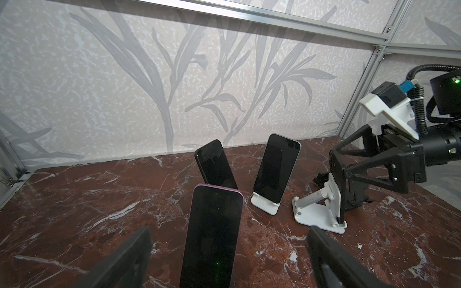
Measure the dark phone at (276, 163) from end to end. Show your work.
True span ≈ 14.3 cm
Edge pixels: (265, 197), (286, 138)
Span in pixels = √((286 - 265)² + (197 - 138)²) = 63 px
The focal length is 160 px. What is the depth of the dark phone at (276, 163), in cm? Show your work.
Depth = focal length × true span / span in pixels = 160 × 14.3 / 63 = 36.3 cm
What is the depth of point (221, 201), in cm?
21.8
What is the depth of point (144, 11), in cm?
37.5
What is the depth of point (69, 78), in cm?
38.7
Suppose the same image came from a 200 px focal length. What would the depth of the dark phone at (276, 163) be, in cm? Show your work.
Depth = focal length × true span / span in pixels = 200 × 14.3 / 63 = 45.4 cm
